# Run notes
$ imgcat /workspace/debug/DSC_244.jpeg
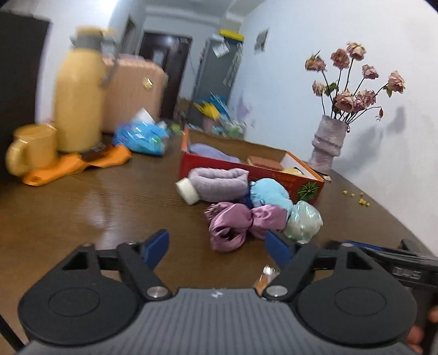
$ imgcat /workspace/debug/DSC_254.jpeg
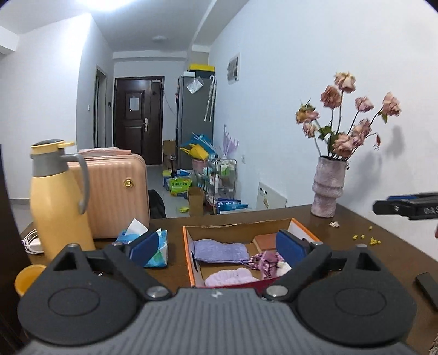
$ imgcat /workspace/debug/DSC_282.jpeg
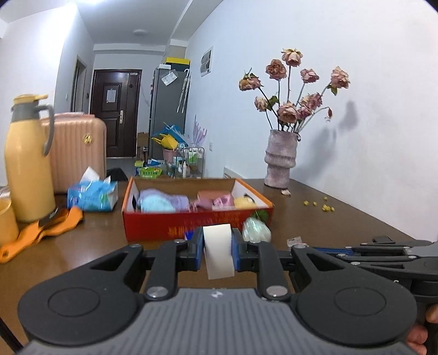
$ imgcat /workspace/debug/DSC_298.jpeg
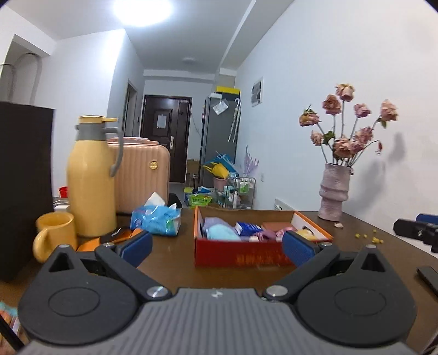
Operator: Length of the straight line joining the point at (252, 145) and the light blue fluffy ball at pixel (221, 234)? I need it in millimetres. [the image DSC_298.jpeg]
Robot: 2199 mm
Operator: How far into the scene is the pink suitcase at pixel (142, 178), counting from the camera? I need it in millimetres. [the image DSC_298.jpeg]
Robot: 614 mm
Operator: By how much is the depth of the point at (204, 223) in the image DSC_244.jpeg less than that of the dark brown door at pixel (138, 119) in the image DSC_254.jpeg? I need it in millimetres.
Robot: 3997 mm
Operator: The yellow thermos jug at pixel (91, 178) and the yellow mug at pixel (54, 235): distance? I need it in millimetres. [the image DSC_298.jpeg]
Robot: 174 mm
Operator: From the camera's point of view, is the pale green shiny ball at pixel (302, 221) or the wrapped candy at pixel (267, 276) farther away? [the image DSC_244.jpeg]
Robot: the pale green shiny ball
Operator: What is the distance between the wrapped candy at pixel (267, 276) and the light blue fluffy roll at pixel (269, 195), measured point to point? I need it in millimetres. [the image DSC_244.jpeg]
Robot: 141 mm
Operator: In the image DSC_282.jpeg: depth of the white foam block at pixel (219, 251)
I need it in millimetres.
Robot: 131 mm
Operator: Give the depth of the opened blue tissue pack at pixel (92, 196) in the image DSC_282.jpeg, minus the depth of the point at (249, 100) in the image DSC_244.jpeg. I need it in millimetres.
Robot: -1808 mm
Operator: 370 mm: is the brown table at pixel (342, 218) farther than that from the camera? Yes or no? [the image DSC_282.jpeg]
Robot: yes
